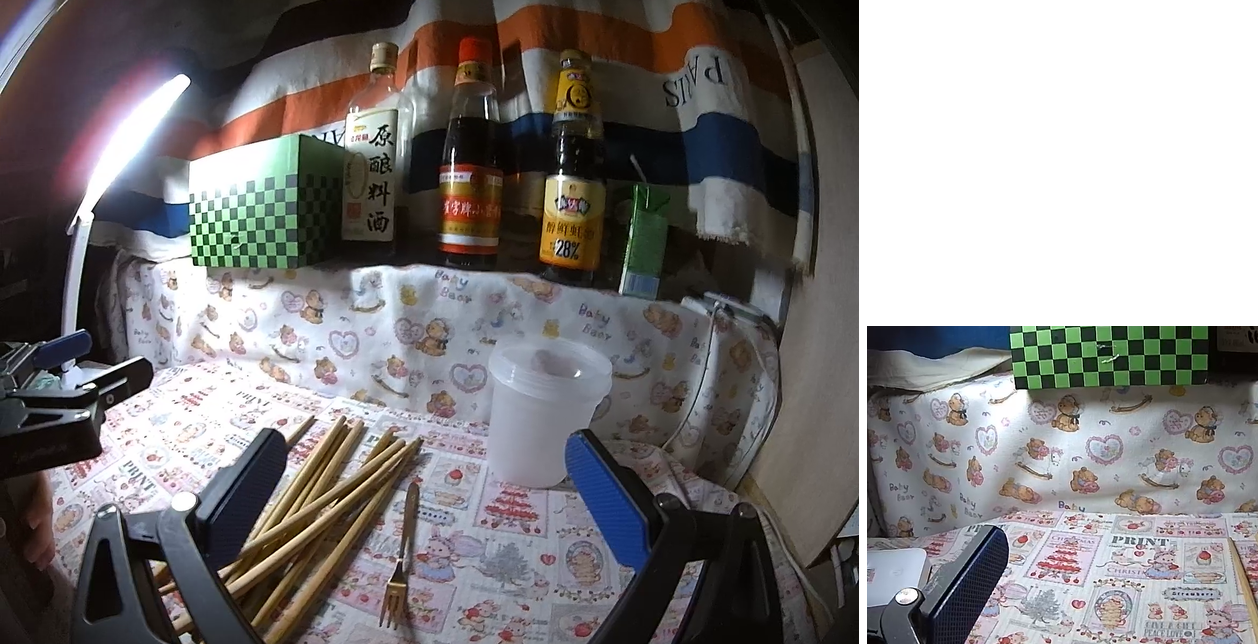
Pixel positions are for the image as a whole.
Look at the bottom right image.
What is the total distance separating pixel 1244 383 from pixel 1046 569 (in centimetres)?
24.8

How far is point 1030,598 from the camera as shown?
9.79 inches

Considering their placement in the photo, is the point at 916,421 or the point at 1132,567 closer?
the point at 1132,567

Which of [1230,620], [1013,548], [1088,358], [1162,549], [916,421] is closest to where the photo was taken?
[1230,620]

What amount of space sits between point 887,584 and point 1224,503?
34.6 cm

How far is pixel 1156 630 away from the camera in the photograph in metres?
0.200

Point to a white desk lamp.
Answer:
[872, 569]

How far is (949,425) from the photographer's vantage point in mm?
354

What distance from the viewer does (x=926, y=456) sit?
38.6cm

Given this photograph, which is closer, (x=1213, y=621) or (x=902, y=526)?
(x=1213, y=621)

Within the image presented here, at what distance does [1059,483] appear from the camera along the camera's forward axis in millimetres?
346

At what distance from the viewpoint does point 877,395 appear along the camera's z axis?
1.227ft

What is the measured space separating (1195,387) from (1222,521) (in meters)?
0.142

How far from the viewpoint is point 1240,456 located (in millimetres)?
281

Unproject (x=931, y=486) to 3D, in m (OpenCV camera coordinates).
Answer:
(-0.180, 0.007, 0.409)

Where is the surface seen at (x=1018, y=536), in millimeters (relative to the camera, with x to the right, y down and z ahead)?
(-47, 54, 330)

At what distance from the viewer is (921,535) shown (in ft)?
1.434

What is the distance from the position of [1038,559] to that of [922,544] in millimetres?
179
